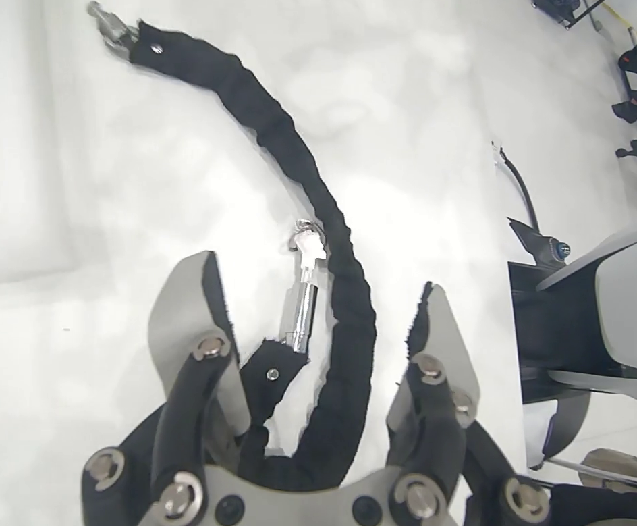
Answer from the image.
[INFO] the point at <304, 77> depth: 296 mm
[INFO] sensor-to-point at <500, 392> distance: 293 mm
[INFO] the point at <266, 295> to the point at <563, 84> dist: 2549 mm
[INFO] camera-to-point at <521, 323> distance: 734 mm
[INFO] range the point at <521, 323> to the point at <439, 382>: 782 mm
[INFO] depth at the point at <266, 295>: 228 mm
